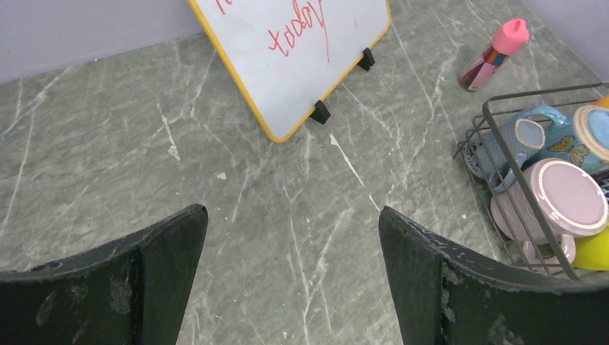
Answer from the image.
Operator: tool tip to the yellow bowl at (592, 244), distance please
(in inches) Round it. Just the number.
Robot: 17
